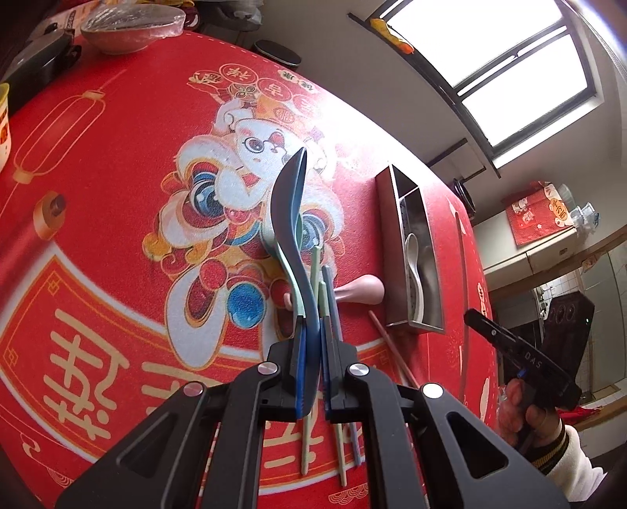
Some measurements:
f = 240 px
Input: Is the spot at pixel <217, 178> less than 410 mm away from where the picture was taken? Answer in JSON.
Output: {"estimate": true}
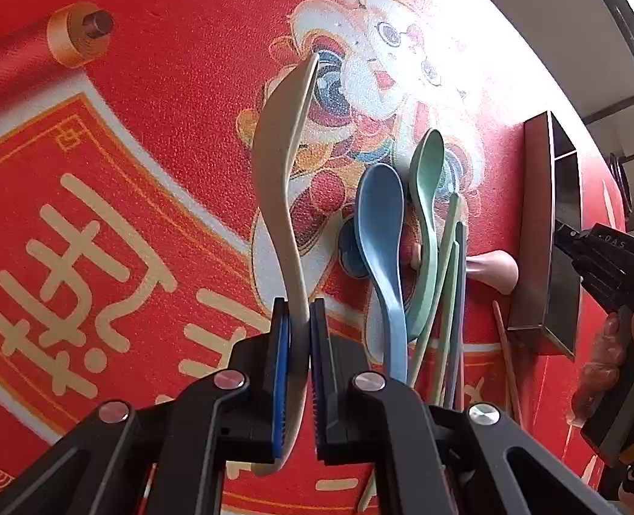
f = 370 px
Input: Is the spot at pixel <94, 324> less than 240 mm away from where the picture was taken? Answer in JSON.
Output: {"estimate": true}
